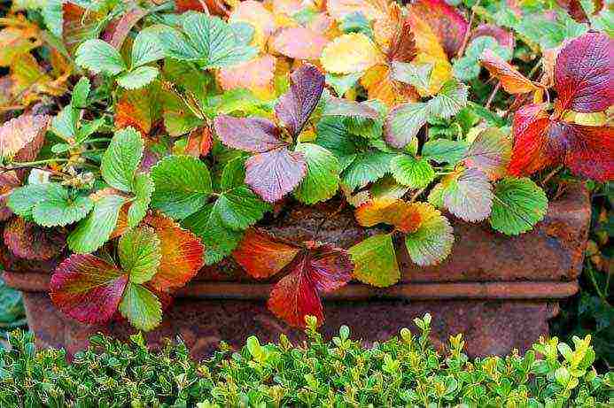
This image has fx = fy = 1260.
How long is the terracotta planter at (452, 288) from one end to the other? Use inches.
approx. 22.1 inches
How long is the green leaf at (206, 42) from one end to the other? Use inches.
approx. 4.0 inches
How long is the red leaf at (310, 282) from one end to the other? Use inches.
approx. 3.5 inches
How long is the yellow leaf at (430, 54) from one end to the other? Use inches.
approx. 3.6 inches
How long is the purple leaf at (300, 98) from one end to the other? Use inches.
approx. 2.6 inches
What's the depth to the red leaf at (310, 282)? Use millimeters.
approx. 1212 millimeters
